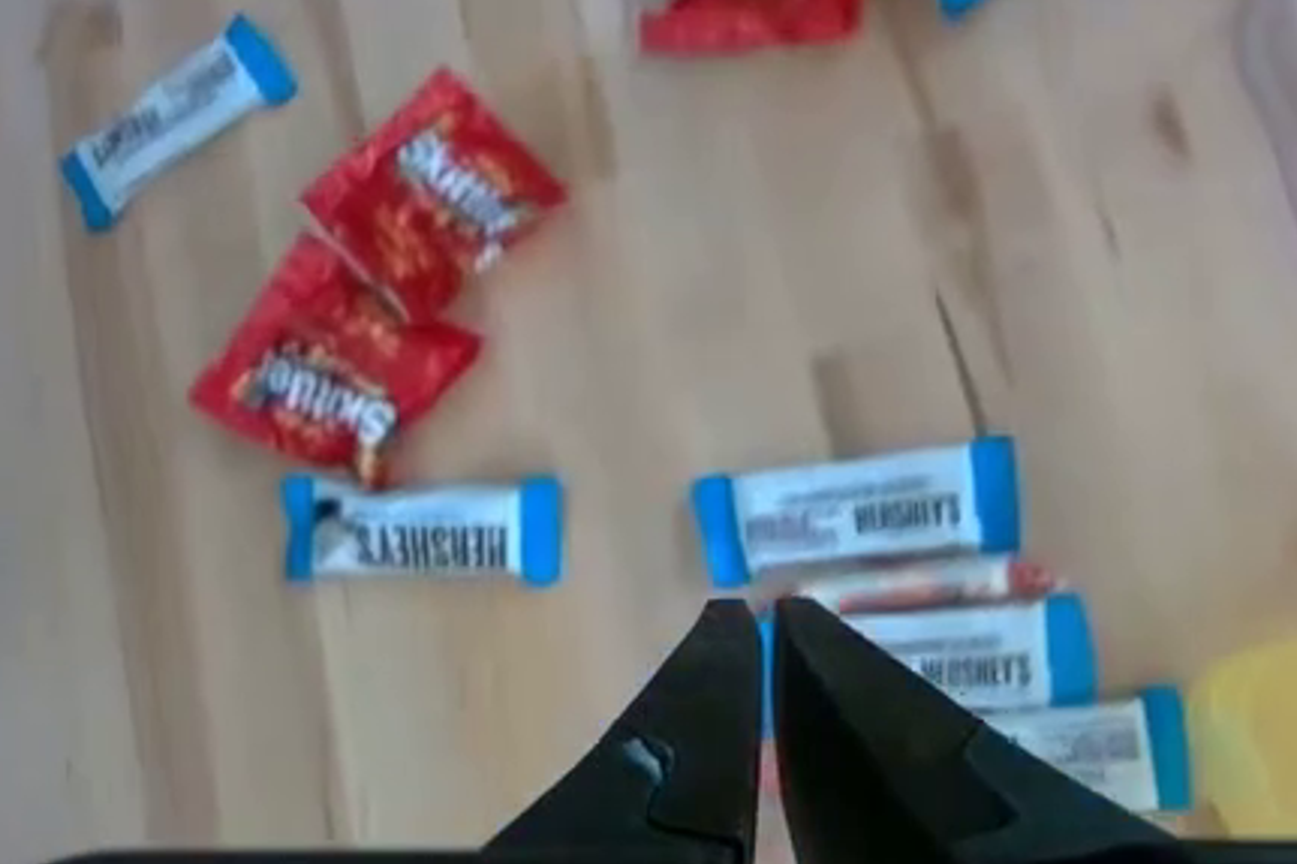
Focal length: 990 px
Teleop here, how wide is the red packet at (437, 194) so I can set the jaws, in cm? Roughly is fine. 7 centimetres
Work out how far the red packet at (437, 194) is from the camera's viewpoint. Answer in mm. 332 millimetres
